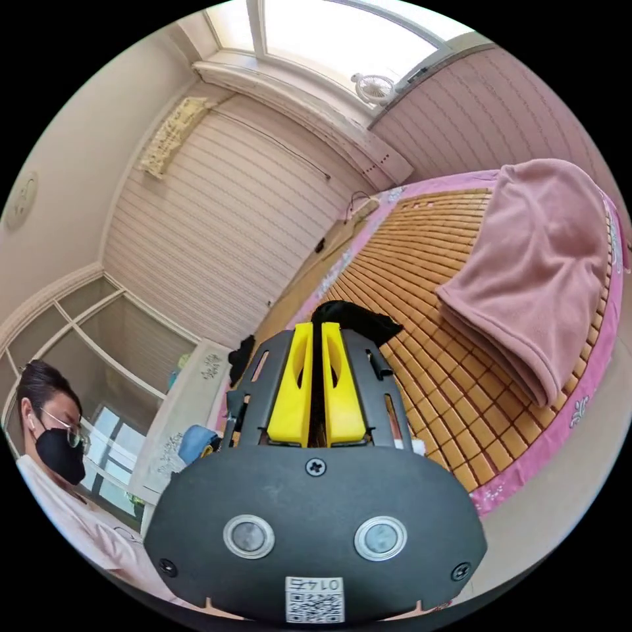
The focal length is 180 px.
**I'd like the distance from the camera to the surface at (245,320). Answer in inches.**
Roughly 73.2 in from the viewpoint.

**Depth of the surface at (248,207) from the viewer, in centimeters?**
The surface at (248,207) sits about 137.9 cm away.

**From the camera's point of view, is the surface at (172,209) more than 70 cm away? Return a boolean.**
True

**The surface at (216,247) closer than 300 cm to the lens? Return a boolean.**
True

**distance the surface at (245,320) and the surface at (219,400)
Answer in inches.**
Best guess: 33.2 in.

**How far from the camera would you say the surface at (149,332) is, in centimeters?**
Depth: 170.1 cm.

